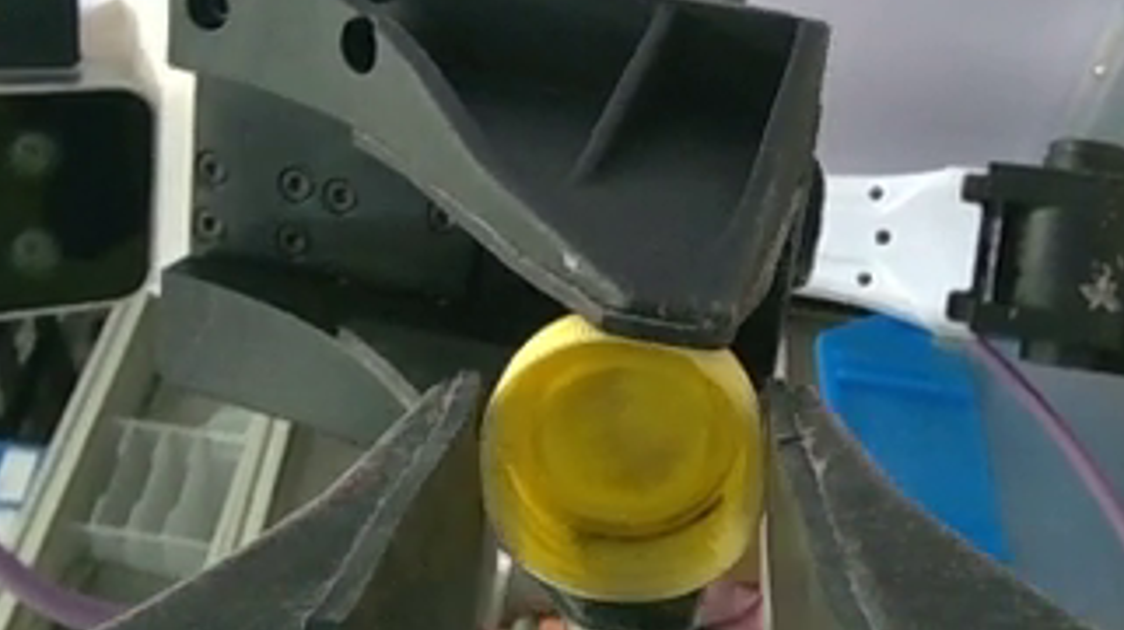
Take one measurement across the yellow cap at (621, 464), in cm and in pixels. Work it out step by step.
True span ≈ 2.7 cm
Edge pixels: (591, 595), (649, 346)
Span in the image = √((649 - 591)² + (595 - 346)²) = 256 px
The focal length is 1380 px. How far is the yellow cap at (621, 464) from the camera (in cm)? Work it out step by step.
Distance = focal length · true span / span in the image = 1380 · 2.7 / 256 = 14.6 cm
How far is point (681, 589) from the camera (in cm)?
14.3
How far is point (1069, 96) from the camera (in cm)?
87.0
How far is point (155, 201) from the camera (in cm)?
24.9
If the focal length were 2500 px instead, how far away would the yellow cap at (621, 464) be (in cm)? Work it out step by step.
Distance = focal length · true span / span in the image = 2500 · 2.7 / 256 = 26.4 cm
